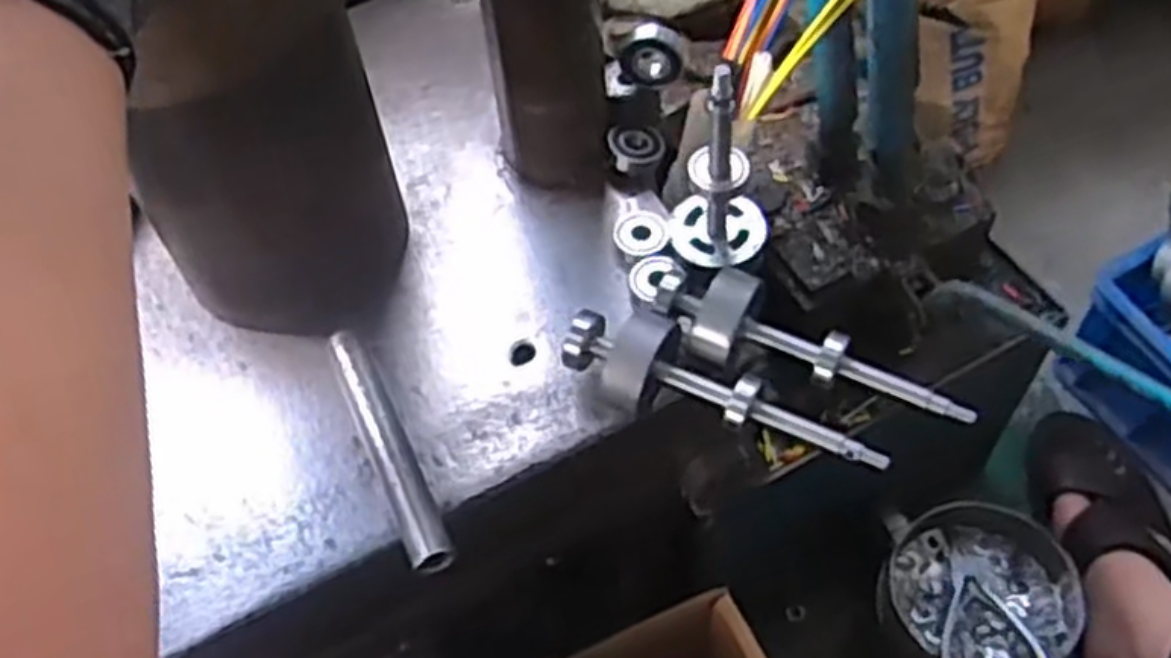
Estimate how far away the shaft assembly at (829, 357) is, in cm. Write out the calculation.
Endpoints: (672, 275), (971, 424)
Actual size ≈ 16.4 cm
Size in the image = √((971 − 672)² + (424 − 275)²) = 334 px
Focal length ≈ 1060 px
Depth = focal length × actual size ÷ size in the image = 1060 × 16.4 ÷ 334 = 52.0 cm
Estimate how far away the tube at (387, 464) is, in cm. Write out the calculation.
Endpoints: (344, 331), (437, 571)
Actual size ≈ 12.9 cm
Size in the image = √((437 − 344)² + (571 − 331)²) = 257 px
Depth = focal length × actual size ÷ size in the image = 1060 × 12.9 ÷ 257 = 53.2 cm
